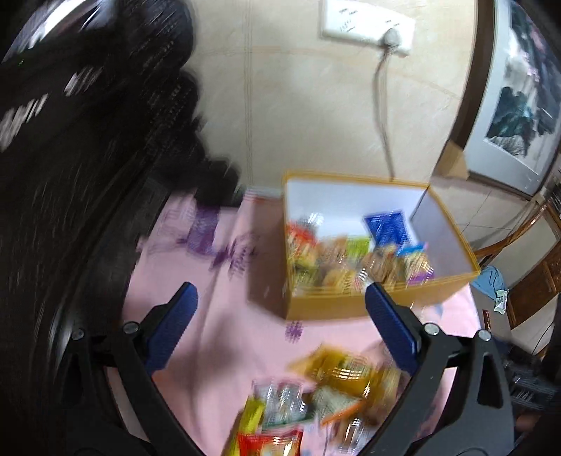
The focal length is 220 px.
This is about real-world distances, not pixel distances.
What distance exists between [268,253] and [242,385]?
24.1 centimetres

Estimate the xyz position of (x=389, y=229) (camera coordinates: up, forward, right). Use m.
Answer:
(-0.013, 0.407, 0.228)

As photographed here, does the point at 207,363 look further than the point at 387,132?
No

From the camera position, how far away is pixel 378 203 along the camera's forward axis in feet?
1.399

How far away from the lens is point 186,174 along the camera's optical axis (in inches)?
15.81

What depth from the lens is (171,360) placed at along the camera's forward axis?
0.816 ft

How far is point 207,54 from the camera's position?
0.963 feet

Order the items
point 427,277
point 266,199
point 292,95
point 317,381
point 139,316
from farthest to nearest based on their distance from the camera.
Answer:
point 266,199 → point 292,95 → point 427,277 → point 139,316 → point 317,381

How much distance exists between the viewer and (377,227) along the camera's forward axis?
1.402 ft

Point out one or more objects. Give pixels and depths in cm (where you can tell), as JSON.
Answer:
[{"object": "framed painting", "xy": [518, 105]}, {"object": "pink patterned cloth", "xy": [217, 315], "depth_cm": 31.0}, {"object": "blue packet", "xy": [385, 224], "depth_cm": 42.0}, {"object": "beige tiled wall", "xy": [309, 116], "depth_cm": 39.2}, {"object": "yellow-edged box", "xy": [350, 305], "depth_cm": 24.9}]

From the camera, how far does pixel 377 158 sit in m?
0.449

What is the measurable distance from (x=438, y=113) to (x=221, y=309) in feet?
1.943

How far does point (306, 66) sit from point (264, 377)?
51.5cm

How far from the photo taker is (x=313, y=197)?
0.415m

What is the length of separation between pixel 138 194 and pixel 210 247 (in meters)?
0.181

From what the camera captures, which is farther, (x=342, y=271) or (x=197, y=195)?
(x=197, y=195)

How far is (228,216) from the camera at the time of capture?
1.514ft

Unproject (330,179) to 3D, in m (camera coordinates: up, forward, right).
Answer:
(0.081, 0.385, 0.092)
